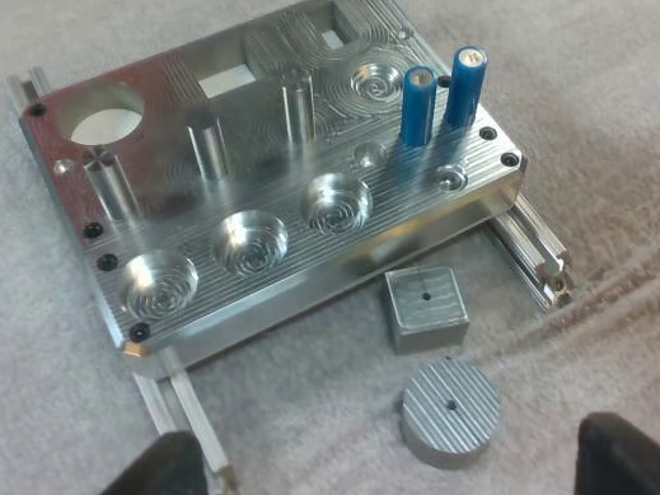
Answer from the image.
Taking depth into account, the spot at pixel column 195, row 22 and the spot at pixel column 45, row 199 are 18cm apart.
The straight-line distance between the spot at pixel column 258, row 32 and the spot at pixel column 632, row 219 is 26cm.
Measured from the camera, the spot at pixel column 258, row 32 is 49cm away.
The spot at pixel column 472, row 443 and the spot at pixel column 611, row 162 sit about 23cm from each other.
The spot at pixel column 195, row 22 appears at a camera distance of 58cm.
The estimated depth of the spot at pixel column 472, row 443 from the camera is 38cm.
